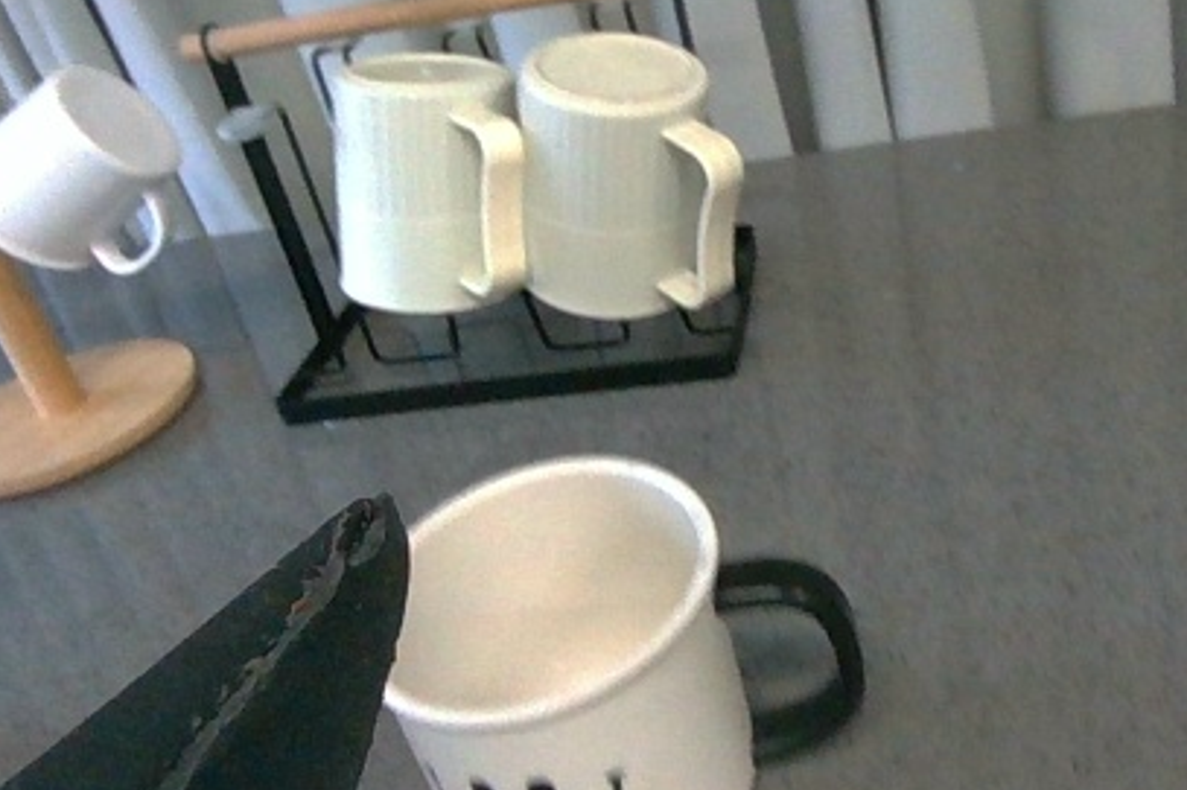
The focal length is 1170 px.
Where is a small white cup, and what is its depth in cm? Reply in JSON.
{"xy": [631, 199], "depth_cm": 46.2}
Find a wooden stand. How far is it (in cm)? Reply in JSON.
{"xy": [74, 412], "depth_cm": 59.3}
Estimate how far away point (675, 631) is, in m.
0.279
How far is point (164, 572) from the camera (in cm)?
47.6
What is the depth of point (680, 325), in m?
0.568
